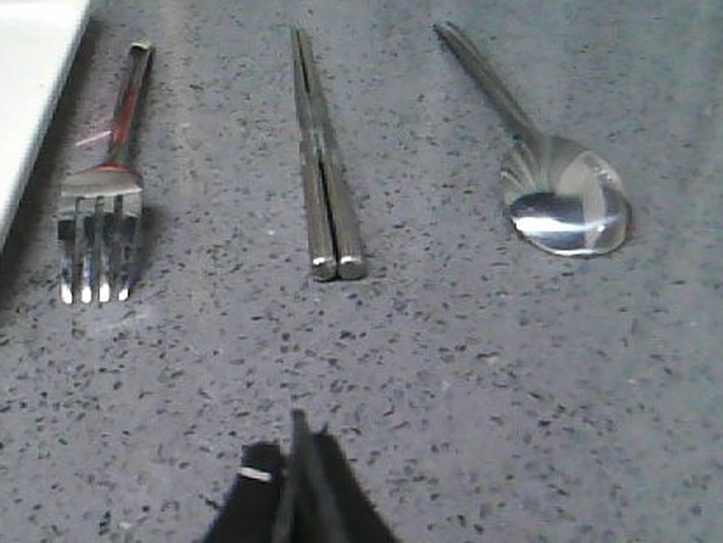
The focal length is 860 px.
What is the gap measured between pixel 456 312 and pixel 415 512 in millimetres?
66

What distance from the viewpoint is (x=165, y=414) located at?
19.1cm

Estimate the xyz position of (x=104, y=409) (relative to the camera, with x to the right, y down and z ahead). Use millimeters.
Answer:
(-58, 31, 191)

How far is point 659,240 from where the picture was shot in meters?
0.255

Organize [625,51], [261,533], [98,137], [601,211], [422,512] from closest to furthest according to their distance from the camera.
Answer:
1. [261,533]
2. [422,512]
3. [601,211]
4. [98,137]
5. [625,51]

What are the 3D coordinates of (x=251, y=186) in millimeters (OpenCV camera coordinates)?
(-36, -27, 276)

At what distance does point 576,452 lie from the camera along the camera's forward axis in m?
0.187

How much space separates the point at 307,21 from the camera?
1.322 ft

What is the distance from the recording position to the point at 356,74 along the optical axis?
35.1 centimetres

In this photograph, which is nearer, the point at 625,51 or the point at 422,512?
the point at 422,512

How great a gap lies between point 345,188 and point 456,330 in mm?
76

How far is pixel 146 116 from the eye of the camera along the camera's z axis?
1.036ft

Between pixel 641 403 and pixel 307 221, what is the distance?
4.16 inches

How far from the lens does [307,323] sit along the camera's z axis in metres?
0.219

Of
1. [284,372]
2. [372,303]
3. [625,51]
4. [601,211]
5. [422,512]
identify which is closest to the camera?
[422,512]

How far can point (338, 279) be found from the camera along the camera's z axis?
0.235 metres

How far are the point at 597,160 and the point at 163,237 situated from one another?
139 millimetres

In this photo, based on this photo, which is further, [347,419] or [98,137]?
[98,137]

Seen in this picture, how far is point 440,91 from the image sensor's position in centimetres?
33.9

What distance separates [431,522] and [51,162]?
0.615 feet

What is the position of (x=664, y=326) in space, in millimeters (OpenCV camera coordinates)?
(75, 14, 223)

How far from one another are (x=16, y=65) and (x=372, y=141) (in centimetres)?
15.8
